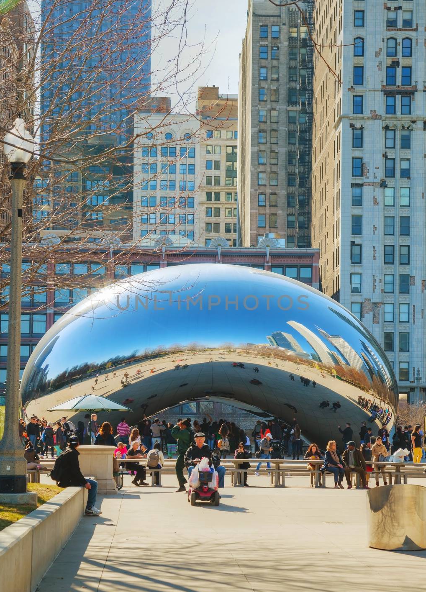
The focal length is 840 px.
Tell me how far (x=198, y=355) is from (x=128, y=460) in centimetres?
852

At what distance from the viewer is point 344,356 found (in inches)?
1093

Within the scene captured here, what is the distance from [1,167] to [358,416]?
60.5ft

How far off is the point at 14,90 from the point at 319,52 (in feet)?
23.2

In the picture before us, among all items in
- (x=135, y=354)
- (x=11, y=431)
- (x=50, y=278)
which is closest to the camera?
(x=11, y=431)

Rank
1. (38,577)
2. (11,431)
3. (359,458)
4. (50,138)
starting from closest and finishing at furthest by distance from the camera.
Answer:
(38,577) → (11,431) → (50,138) → (359,458)

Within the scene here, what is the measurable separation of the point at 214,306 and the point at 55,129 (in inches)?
650

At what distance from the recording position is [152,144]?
40.6ft

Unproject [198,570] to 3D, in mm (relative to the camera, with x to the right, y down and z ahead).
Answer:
(-142, 2772, 8462)

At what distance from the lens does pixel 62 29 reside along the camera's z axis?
13.4 metres

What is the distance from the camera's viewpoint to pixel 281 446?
30.2 m

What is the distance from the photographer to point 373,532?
10.2 meters

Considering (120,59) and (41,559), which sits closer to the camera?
(41,559)

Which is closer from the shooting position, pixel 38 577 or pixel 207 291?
pixel 38 577

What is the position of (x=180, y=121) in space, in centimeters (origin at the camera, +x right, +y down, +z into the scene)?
(-45, -243, 1169)

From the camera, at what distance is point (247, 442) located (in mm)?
31615

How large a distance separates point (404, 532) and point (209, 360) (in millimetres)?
18160

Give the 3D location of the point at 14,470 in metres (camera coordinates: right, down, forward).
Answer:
(-2.30, 2.02, 9.73)

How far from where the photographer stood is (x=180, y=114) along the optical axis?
13342mm

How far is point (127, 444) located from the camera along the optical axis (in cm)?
2702

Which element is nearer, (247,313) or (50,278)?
(50,278)

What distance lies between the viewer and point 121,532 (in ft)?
37.9

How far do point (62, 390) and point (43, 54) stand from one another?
53.7ft
